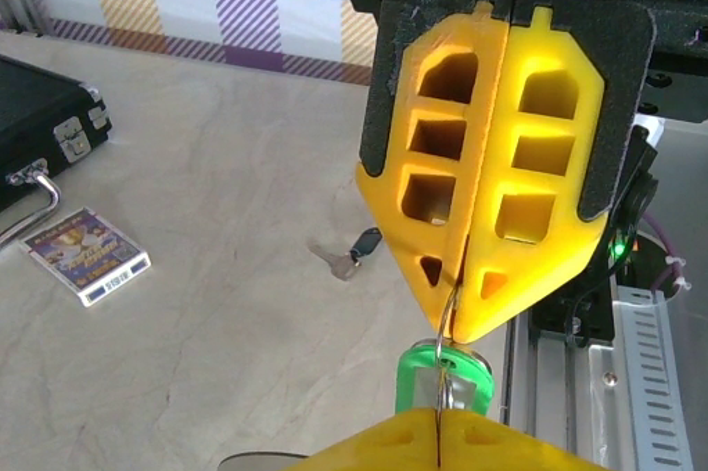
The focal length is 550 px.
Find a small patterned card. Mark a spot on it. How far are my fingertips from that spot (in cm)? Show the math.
Where the fingertips would meet: pixel (438, 441), depth ~ 9.3 cm
Small patterned card: pixel (92, 258), depth ~ 44.4 cm
Ahead = object depth - fingertip depth = 44.4 - 9.3 = 35.1 cm
Right of the fingertips ~ -28.2 cm
Down from the fingertips ~ -1.7 cm
Straight-line distance = sqrt(ahead**2 + right**2 + down**2) = sqrt(35.1**2 + (-28.2)**2 + (-1.7)**2) = 45.1 cm
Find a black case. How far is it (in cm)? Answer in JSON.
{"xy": [51, 115], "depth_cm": 50.1}
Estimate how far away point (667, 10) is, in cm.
12.0
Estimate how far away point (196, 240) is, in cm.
49.1
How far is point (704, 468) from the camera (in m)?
0.38
